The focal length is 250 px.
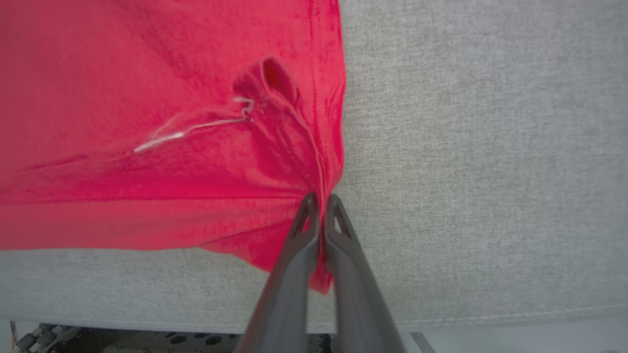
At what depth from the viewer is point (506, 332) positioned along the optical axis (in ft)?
0.429

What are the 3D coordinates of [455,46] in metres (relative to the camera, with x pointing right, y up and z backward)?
(0.073, 0.067, -0.125)

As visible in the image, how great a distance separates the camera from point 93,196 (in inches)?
5.40

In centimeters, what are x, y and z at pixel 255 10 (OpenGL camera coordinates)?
(-3.1, 8.7, -12.8)

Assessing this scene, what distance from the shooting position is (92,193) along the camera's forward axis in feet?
0.450

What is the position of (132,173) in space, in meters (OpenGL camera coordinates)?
(-0.101, 0.002, -0.135)

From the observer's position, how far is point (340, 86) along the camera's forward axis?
0.125 m

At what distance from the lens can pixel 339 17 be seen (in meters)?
0.125

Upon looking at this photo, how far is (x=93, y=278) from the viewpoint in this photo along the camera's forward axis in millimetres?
147

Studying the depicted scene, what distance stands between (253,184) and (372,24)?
0.104 meters

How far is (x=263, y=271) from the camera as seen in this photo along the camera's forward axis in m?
0.140

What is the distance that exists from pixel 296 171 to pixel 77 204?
5.19 inches

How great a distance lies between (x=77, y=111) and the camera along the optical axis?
13.7 cm

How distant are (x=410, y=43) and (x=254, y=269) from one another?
149mm

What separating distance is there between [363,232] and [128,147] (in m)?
0.138

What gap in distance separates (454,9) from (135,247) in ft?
0.729

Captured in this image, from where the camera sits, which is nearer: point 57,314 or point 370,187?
point 370,187

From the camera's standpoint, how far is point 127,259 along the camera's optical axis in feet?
0.474

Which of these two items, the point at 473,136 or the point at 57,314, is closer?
the point at 473,136

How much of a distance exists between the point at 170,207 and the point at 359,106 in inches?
4.59
